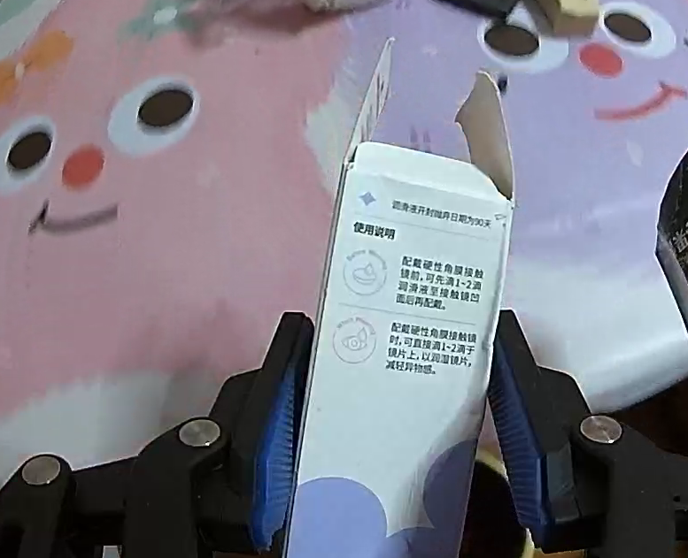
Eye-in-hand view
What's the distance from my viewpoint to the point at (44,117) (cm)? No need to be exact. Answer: The picture puts the point at (44,117) at a depth of 37 cm.
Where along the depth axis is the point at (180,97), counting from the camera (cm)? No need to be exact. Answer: From the lens, the point at (180,97) is about 36 cm away.
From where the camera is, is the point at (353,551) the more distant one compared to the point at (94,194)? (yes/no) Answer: no
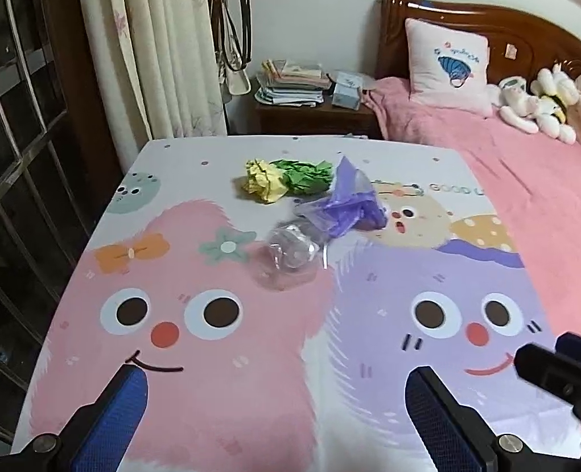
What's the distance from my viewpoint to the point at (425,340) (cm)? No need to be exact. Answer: The picture puts the point at (425,340) at a depth of 38 cm.
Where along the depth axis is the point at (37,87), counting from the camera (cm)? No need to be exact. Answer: From the lens, the point at (37,87) is about 63 cm away.
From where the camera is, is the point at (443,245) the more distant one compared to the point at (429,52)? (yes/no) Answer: no
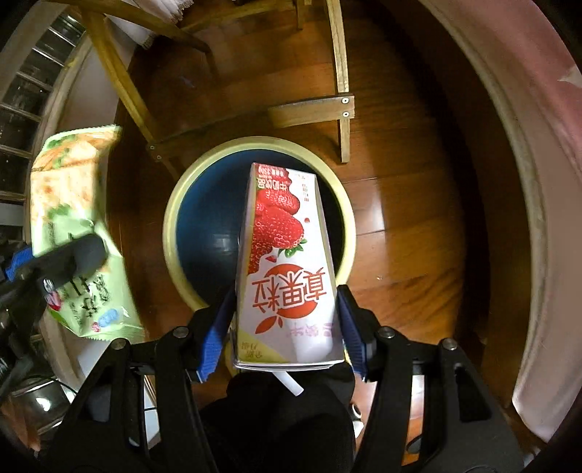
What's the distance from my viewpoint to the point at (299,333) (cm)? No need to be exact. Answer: The picture puts the point at (299,333) at a depth of 10 cm.
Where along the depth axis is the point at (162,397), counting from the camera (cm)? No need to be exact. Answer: From the lens, the point at (162,397) is about 4 cm away.
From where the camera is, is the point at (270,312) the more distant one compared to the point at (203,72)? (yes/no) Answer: no
